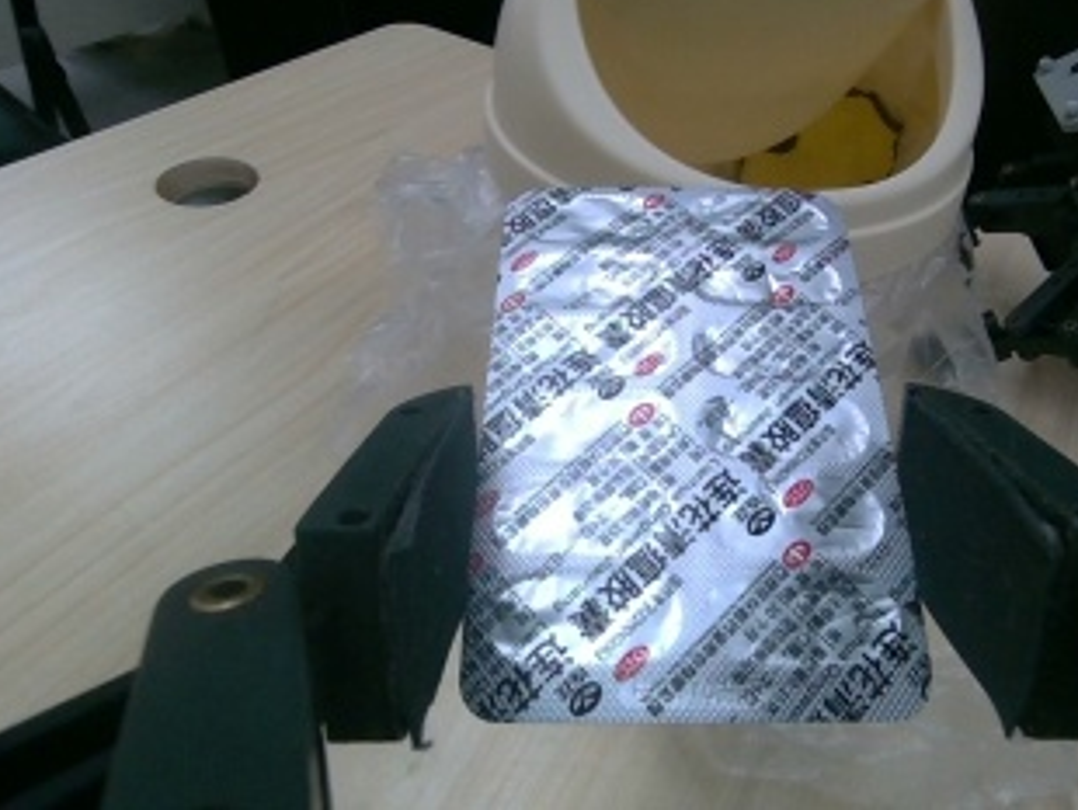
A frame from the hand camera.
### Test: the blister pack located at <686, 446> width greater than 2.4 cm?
yes

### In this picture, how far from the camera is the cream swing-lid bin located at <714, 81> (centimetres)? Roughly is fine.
About 21 cm.

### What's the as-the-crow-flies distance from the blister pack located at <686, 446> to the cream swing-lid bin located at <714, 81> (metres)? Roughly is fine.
I get 0.15 m.

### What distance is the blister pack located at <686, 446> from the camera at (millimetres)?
Close to 100 mm.

